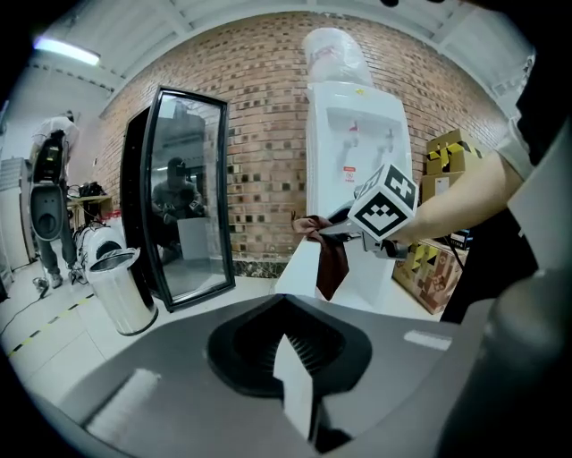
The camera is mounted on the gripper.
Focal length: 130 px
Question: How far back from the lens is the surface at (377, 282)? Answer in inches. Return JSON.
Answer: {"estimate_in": 18.0}

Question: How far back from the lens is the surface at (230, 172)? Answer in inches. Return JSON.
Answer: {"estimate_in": 29.5}

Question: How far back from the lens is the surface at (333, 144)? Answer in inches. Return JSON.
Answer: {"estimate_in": 12.8}

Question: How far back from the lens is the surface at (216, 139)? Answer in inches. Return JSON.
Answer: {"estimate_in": 22.3}

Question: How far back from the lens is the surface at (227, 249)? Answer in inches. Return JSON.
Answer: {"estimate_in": 25.9}

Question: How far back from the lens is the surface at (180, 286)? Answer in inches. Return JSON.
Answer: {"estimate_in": 20.8}

